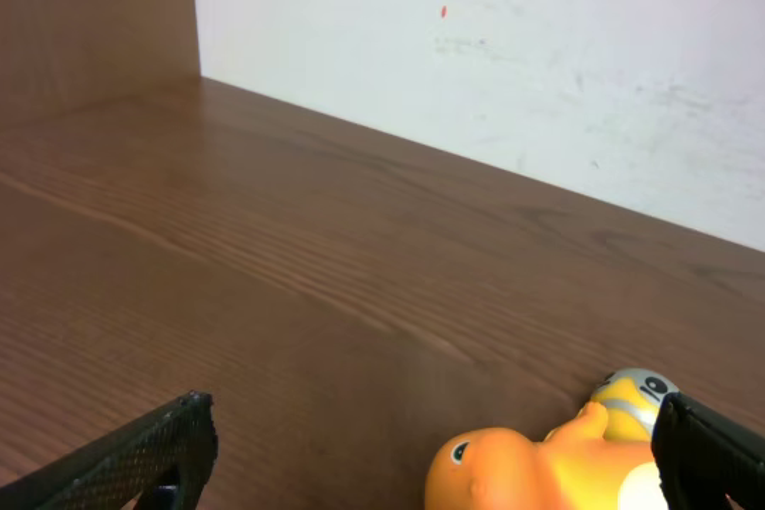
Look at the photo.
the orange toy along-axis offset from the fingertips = 2.9 inches.
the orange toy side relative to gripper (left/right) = Right.
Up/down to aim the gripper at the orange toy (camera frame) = Down.
